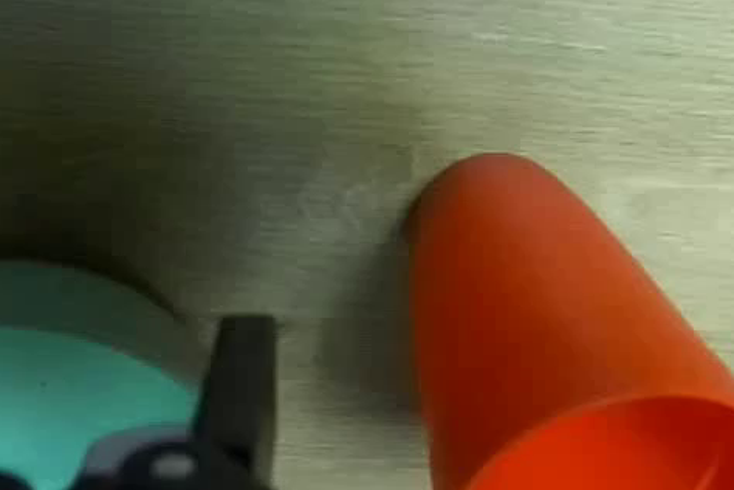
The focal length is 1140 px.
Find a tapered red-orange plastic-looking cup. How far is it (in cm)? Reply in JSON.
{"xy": [606, 447], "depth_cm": 31.0}
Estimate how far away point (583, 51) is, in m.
0.336
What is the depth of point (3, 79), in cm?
31.8
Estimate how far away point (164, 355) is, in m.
0.305
